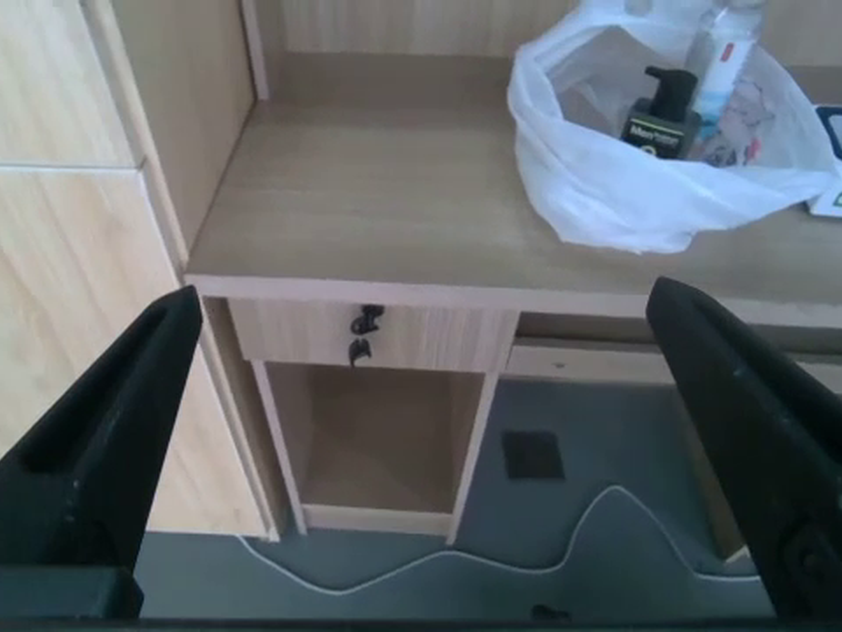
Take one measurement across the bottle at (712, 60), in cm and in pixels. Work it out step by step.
Real size ≈ 4.9 cm
Edge pixels: (690, 50), (740, 73)
Apparent size = √((740 − 690)² + (73 − 50)²) = 55 px
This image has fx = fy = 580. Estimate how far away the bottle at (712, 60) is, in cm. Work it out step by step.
Distance from the camera = focal length × real size ÷ apparent size = 580 × 4.9 ÷ 55 = 51.7 cm
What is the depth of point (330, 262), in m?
0.50
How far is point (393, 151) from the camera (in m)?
0.61
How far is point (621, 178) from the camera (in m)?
0.46
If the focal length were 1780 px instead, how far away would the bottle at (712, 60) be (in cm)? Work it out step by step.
Distance from the camera = focal length × real size ÷ apparent size = 1780 × 4.9 ÷ 55 = 158.6 cm
